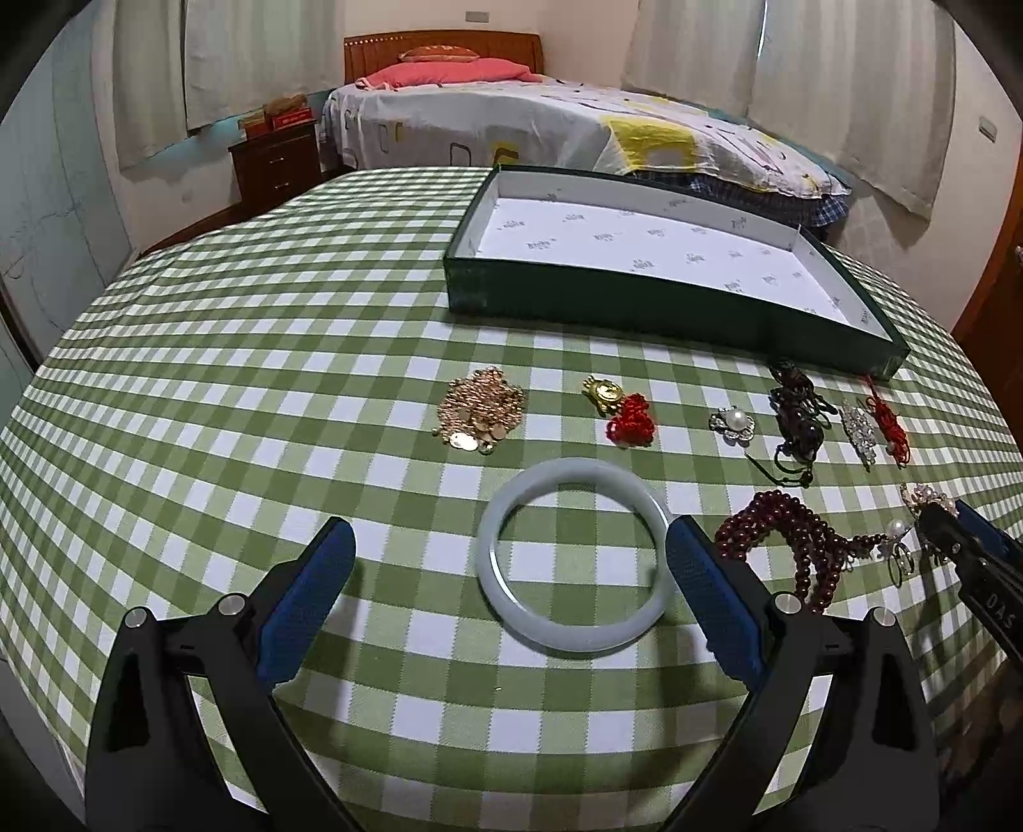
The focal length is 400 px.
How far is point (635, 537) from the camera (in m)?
0.13
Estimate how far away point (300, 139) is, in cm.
138.3
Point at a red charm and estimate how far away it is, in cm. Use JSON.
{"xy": [633, 425], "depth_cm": 15.3}
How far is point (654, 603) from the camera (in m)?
0.11
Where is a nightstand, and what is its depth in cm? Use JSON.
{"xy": [275, 166], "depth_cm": 140.7}
